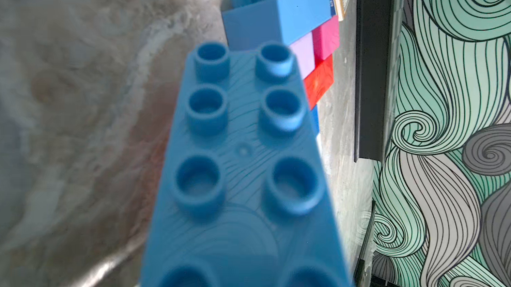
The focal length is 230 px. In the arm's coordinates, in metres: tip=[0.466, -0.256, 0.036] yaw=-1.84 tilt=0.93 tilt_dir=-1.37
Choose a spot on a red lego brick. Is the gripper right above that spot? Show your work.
Red lego brick: at (319, 81)
Going straight down, the gripper lands at: (193, 232)
Offset right in the image: about 0.074 m
Offset up in the image: about 0.071 m
Image right, in the arm's axes = (cos(yaw), sin(yaw)) = (cos(-1.84), sin(-1.84)) = (-0.266, -0.964)
Image up, in the arm's axes = (-sin(yaw), cos(yaw)) = (0.964, -0.266)
Move = offset right * image right + offset up * image up = 0.074 * (-0.266, -0.964) + 0.071 * (0.964, -0.266) = (0.049, -0.090) m
Target = tip + move = (0.466, -0.256) + (0.049, -0.090) = (0.515, -0.346) m
Length of the move = sqrt(0.049^2 + (-0.090)^2) = 0.102 m
Lined up (within 0.02 m)? 0.102 >= 0.02, so no
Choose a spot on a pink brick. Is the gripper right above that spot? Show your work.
Pink brick: at (326, 34)
Going straight down, the gripper lands at: (193, 232)
Offset right in the image: about 0.079 m
Offset up in the image: about 0.097 m
Image right, in the arm's axes = (cos(yaw), sin(yaw)) = (cos(-1.84), sin(-1.84)) = (-0.266, -0.964)
Image up, in the arm's axes = (-sin(yaw), cos(yaw)) = (0.964, -0.266)
Move = offset right * image right + offset up * image up = 0.079 * (-0.266, -0.964) + 0.097 * (0.964, -0.266) = (0.072, -0.102) m
Target = tip + move = (0.466, -0.256) + (0.072, -0.102) = (0.538, -0.358) m
Length of the move = sqrt(0.072^2 + (-0.102)^2) = 0.125 m
Lined up (within 0.02 m)? 0.125 >= 0.02, so no
